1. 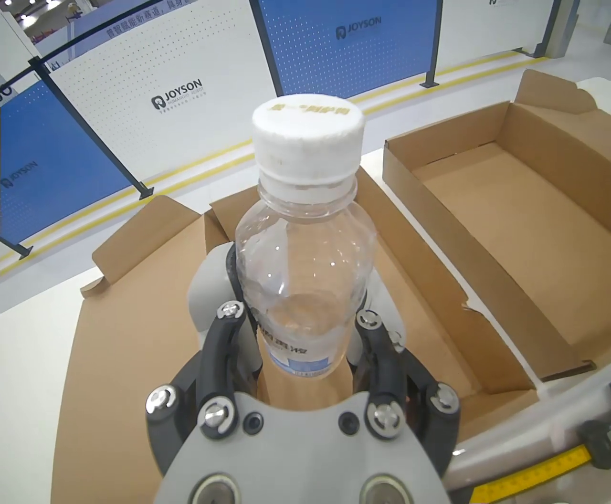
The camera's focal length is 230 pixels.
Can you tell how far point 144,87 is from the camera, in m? 1.59 metres from the camera.
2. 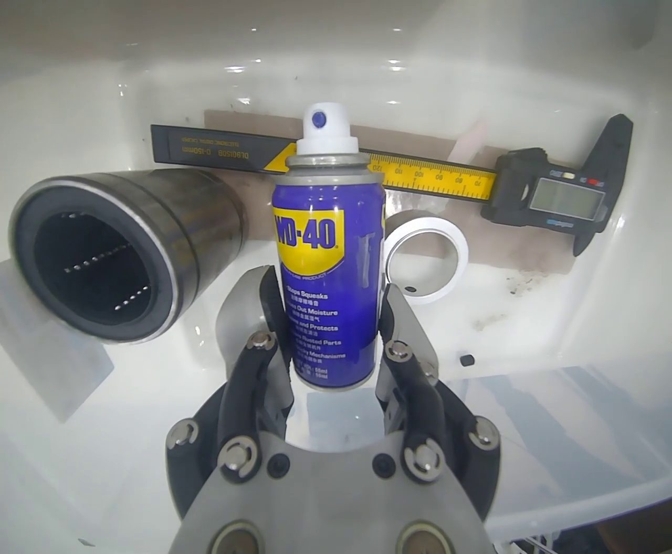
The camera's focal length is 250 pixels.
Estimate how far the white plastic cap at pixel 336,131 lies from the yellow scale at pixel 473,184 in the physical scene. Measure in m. Around 0.08 metres, point to point.
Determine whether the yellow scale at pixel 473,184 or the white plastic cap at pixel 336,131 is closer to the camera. The closer one is the white plastic cap.
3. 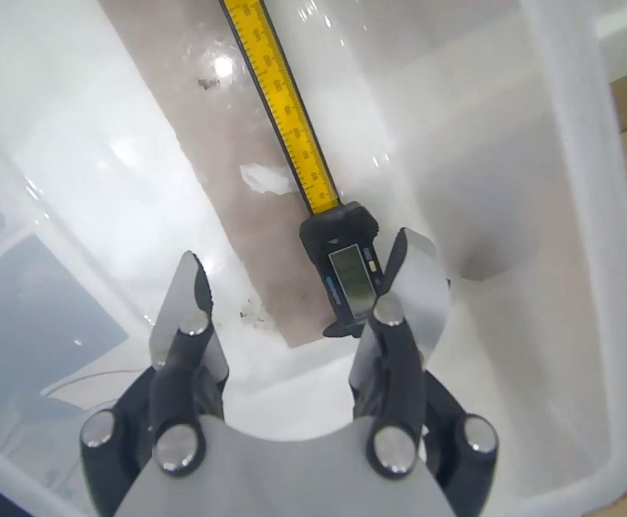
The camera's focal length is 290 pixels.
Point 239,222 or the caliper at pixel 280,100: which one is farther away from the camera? My answer is point 239,222.
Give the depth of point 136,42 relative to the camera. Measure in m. Approximately 0.11 metres.
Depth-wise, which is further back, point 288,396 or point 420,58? I'd go with point 288,396.
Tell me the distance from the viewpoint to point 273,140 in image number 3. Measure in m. About 0.13 metres.
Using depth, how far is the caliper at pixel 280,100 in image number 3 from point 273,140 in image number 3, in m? About 0.02 metres apart.
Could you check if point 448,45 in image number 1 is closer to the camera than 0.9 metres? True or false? False.
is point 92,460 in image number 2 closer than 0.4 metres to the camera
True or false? True.
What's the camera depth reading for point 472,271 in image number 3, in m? That's 0.16 metres.
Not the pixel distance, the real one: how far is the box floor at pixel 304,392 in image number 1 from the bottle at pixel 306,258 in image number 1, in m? About 0.19 metres apart.
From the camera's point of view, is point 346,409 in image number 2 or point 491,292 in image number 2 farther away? The farther one is point 346,409 in image number 2.
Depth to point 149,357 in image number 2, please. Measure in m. 0.17 metres, roughly.
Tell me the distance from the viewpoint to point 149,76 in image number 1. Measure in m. About 1.55 metres.
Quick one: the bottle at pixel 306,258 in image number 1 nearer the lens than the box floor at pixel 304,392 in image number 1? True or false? True.
